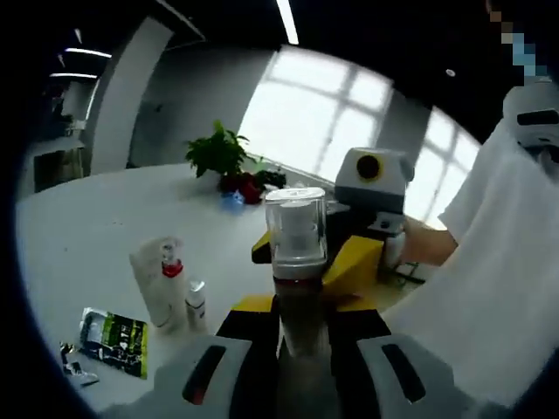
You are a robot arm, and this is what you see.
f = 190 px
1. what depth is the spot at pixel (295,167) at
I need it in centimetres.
About 227.6 cm.
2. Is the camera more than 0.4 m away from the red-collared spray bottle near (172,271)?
no
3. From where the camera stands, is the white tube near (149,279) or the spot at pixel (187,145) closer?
Pretty sure it's the white tube near (149,279).
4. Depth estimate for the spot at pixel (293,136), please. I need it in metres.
It's 2.161 m away.
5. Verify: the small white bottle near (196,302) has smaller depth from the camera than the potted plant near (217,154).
yes
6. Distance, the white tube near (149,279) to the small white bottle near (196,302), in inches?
My estimate is 3.4 in.
